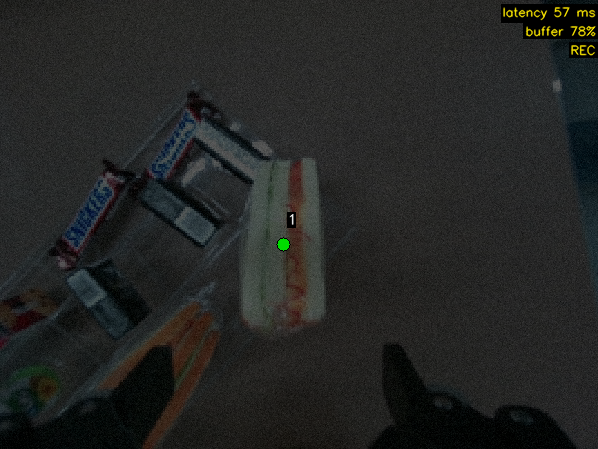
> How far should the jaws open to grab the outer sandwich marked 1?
59 millimetres
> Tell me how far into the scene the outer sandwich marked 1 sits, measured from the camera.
249 millimetres
